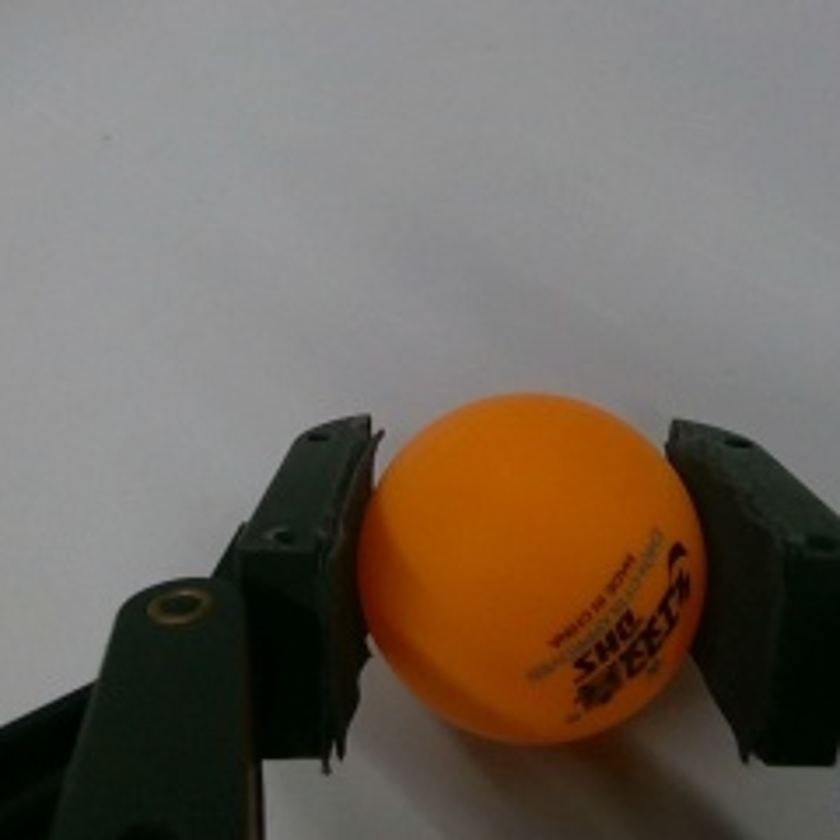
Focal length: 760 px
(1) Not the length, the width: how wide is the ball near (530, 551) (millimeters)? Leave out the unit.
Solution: 32
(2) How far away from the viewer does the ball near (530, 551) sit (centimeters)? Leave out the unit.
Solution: 6
